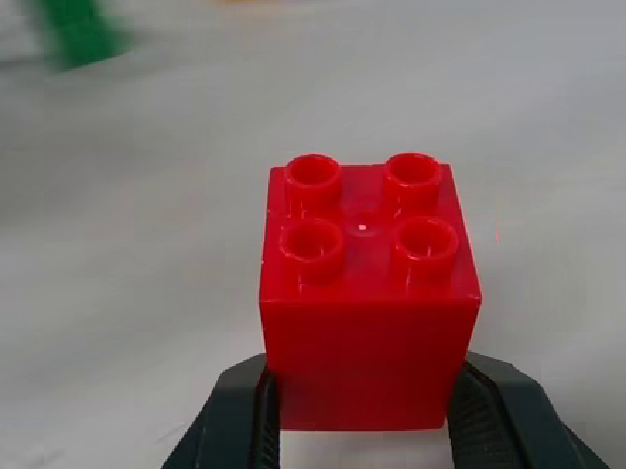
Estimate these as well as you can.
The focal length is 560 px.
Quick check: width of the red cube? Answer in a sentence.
The real-world width of the red cube is close to 3.1 cm.

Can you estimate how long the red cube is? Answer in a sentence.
The longest side of the red cube is approximately 4.4 cm.

